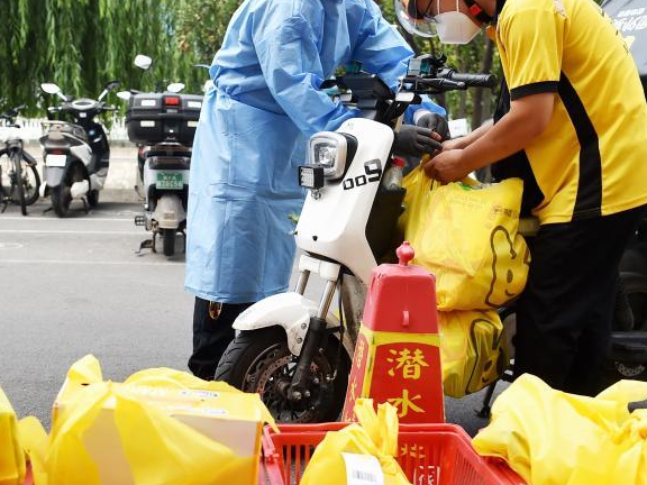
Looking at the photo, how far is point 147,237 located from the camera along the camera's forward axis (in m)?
10.4

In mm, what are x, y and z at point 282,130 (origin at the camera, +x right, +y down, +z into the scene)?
(-159, -434, 3781)

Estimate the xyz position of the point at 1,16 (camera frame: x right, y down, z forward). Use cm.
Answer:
(-501, -352, 1522)

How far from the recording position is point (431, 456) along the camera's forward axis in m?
2.30

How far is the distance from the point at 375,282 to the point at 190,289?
1401 mm

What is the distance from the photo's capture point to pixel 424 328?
8.79ft

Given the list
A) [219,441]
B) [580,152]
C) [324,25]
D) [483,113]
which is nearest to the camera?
[219,441]

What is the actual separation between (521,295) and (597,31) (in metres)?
0.89

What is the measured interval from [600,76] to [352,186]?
0.87 metres

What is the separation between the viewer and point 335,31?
376 cm

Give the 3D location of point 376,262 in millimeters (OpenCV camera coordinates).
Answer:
(186, 69, 3370)

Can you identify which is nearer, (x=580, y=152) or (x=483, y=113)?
(x=580, y=152)

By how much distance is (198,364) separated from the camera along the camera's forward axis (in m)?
4.02

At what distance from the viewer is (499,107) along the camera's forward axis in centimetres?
342

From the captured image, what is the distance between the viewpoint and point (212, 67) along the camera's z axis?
12.6ft

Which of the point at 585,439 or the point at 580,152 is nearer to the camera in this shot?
the point at 585,439

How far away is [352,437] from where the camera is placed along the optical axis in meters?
1.86

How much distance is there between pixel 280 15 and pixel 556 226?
123 cm

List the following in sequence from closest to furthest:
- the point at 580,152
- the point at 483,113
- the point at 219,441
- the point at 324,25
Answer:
the point at 219,441 < the point at 580,152 < the point at 324,25 < the point at 483,113

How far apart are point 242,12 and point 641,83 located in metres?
1.51

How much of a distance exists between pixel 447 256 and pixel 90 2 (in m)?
13.8

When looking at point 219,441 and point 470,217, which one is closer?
point 219,441

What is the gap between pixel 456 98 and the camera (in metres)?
13.2
